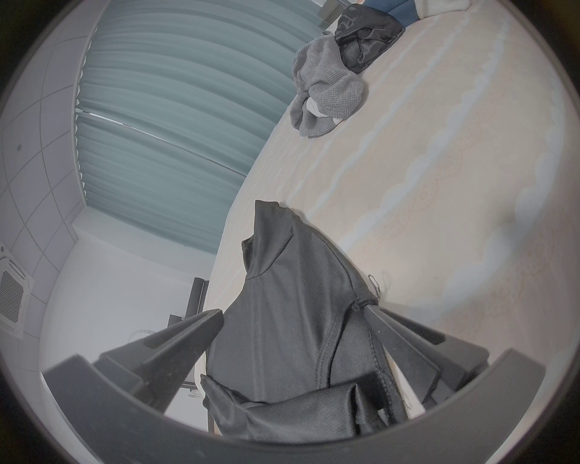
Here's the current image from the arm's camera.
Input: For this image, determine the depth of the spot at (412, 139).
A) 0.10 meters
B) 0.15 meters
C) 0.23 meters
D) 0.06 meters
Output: A) 0.10 meters
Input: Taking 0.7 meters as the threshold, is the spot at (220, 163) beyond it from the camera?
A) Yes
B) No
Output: A) Yes
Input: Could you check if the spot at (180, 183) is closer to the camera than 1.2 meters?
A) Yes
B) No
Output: B) No
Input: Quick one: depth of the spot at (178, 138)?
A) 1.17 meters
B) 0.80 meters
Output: A) 1.17 meters
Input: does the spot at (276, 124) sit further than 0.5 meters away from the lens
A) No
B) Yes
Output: B) Yes
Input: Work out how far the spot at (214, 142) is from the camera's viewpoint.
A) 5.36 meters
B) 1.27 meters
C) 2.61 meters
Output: B) 1.27 meters
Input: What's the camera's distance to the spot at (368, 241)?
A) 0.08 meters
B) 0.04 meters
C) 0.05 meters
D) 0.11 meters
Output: D) 0.11 meters
